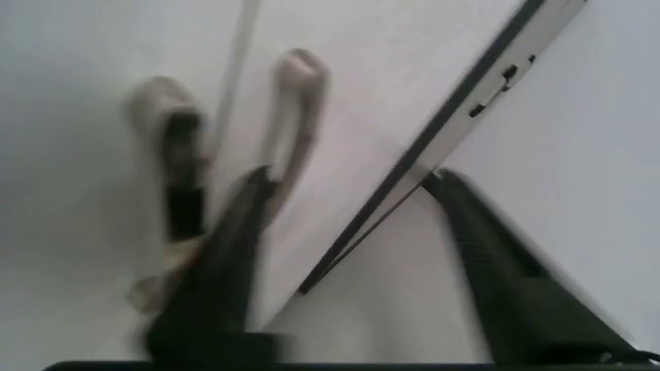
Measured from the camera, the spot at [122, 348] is 22 centimetres away.
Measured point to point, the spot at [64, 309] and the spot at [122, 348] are 8 centimetres apart.
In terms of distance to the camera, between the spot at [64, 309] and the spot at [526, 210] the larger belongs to the spot at [526, 210].
